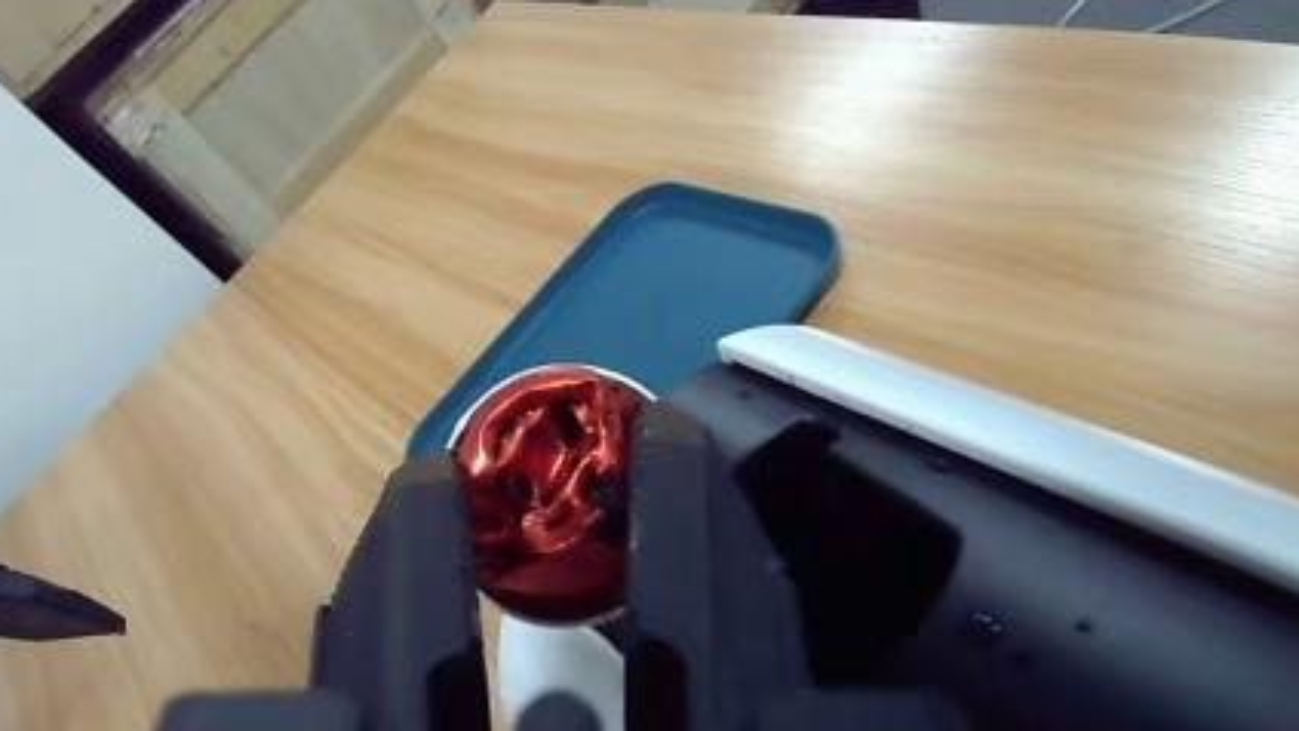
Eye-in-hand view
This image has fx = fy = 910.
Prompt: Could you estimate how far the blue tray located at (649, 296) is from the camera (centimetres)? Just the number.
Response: 52.2

